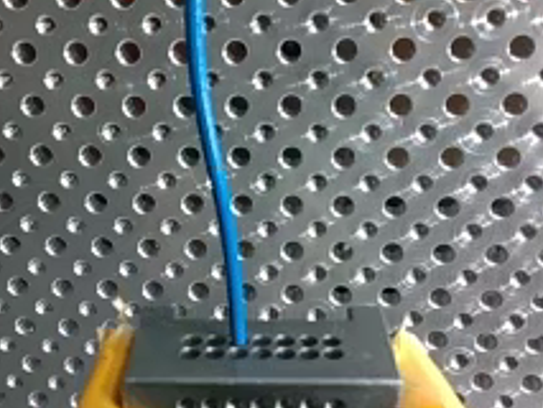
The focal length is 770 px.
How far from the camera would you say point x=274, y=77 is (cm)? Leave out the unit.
28.6
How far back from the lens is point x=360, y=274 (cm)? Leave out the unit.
31.5
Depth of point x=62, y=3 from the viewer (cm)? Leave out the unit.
28.4
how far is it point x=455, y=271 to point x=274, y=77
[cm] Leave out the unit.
10.6
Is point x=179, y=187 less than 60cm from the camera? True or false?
true
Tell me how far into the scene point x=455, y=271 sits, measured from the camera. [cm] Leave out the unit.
30.9
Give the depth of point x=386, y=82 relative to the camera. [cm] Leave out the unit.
28.3
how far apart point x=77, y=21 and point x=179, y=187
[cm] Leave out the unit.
7.2
